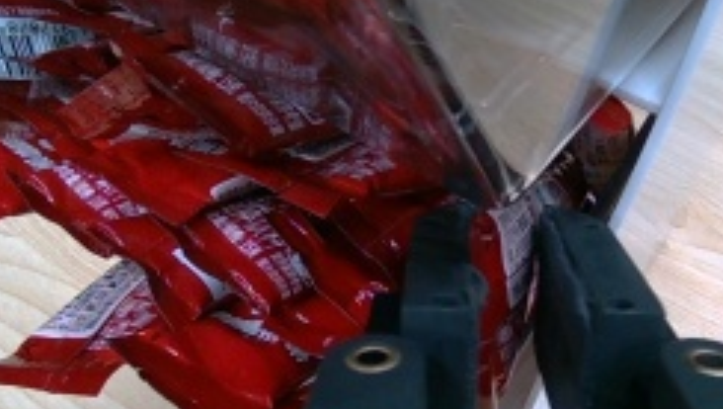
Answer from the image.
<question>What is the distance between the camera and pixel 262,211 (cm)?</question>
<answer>12.3 cm.</answer>
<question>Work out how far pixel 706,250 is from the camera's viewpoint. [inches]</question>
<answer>8.8 in.</answer>
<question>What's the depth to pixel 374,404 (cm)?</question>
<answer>6.3 cm.</answer>
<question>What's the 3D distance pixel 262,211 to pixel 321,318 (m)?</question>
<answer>0.023 m.</answer>
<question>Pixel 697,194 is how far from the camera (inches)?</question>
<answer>9.5 in.</answer>
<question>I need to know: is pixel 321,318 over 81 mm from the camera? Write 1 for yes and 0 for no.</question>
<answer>1</answer>
